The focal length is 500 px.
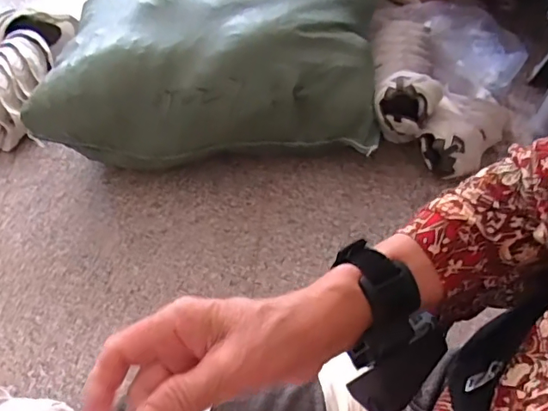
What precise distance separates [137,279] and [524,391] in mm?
843

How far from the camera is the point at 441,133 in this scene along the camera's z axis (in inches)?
42.05

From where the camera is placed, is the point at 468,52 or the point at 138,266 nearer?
the point at 138,266

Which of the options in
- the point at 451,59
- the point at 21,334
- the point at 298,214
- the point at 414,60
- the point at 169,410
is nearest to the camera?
the point at 169,410

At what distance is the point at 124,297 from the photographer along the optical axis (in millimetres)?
996

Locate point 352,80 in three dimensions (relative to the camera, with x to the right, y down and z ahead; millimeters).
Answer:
(169, -272, 1095)

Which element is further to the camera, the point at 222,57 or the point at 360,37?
the point at 360,37

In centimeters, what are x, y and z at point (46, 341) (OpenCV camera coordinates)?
(-44.4, 26.6, 94.2)

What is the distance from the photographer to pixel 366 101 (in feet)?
3.648

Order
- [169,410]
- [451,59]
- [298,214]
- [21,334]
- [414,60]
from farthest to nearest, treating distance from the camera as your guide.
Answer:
[451,59] > [414,60] > [298,214] > [21,334] > [169,410]

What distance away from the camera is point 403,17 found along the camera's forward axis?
152.3 centimetres

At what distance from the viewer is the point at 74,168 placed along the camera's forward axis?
1212mm

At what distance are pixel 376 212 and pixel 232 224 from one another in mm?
313

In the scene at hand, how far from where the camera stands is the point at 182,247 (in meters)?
1.064

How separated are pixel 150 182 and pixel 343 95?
495 millimetres

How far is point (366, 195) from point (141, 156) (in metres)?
0.508

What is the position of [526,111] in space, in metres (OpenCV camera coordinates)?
(0.614, -0.229, 1.247)

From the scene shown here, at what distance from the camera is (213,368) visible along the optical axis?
25.9cm

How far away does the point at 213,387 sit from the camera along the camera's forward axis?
257 millimetres

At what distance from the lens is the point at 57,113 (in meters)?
0.991

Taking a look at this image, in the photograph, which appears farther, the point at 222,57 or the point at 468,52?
the point at 468,52

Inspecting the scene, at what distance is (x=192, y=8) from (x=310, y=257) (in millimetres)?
589

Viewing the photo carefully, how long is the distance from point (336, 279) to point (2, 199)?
3.601ft
